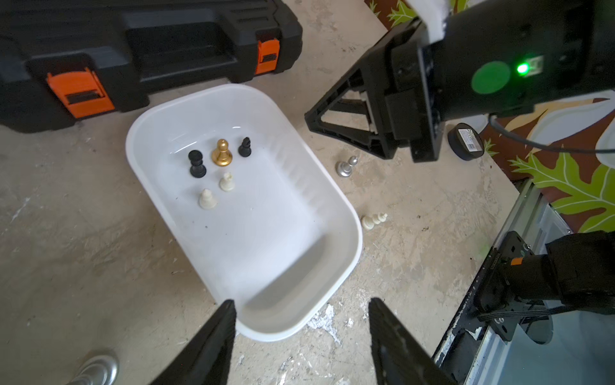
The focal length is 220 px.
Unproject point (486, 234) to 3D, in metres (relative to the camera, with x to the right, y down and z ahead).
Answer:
(0.351, 0.083, 0.417)

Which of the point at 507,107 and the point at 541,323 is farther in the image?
the point at 541,323

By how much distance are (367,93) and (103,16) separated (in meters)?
0.28

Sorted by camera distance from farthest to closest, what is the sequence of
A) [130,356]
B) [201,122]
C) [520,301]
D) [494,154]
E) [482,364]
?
[494,154] > [520,301] > [482,364] > [201,122] > [130,356]

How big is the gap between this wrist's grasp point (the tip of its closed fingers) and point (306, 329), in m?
0.19

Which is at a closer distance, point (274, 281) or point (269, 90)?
point (274, 281)

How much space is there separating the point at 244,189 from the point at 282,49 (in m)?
0.21

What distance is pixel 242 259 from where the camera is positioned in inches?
9.89

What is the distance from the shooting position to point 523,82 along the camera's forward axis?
0.349 feet

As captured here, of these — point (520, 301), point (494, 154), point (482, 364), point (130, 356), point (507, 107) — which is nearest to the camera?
point (507, 107)

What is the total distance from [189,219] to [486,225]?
1.721ft

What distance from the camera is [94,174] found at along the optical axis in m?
0.23

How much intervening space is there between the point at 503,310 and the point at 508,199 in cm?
25.6

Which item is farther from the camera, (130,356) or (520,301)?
(520,301)

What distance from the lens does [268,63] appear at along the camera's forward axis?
335 mm

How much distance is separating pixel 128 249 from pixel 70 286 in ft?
0.16

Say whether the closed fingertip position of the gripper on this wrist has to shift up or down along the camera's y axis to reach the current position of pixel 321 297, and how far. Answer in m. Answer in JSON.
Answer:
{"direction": "down", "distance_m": 0.046}

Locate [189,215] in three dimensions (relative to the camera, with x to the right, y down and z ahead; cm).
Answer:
(-13.4, 2.8, 24.9)

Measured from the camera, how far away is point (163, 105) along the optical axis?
0.719ft

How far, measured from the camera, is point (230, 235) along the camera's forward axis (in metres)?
0.26

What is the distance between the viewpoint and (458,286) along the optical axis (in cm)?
34.9

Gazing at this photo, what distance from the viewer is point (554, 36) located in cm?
9.4

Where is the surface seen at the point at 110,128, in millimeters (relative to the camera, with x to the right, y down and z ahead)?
(-232, -67, 256)

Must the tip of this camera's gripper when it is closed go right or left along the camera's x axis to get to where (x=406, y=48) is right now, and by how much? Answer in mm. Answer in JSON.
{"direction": "right", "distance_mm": 49}

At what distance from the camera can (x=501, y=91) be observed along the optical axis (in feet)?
0.37

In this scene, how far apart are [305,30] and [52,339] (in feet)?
1.83

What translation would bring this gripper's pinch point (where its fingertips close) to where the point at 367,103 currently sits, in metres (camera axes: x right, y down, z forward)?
(0.041, -0.103, 0.046)
